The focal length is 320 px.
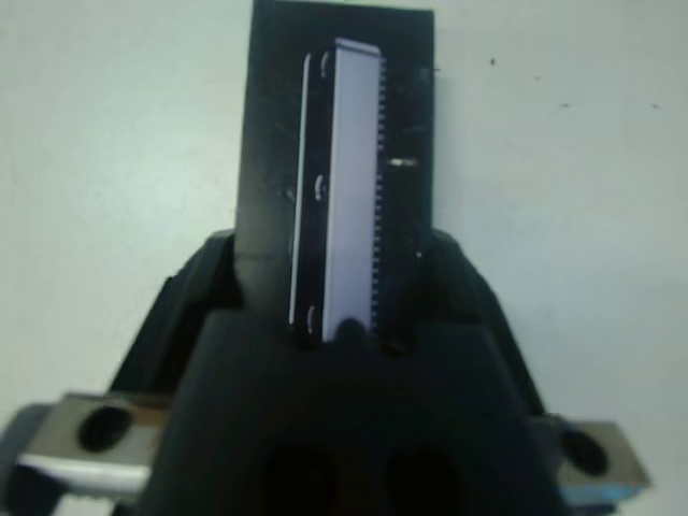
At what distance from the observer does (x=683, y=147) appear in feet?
0.395
